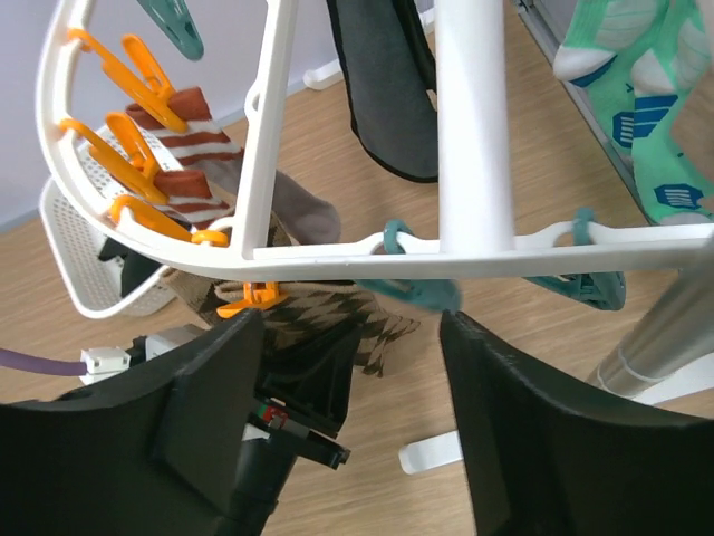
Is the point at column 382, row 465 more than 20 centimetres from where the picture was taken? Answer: yes
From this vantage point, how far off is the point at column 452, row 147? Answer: 13.4 centimetres
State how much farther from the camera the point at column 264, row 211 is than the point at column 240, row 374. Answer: 3.7 centimetres
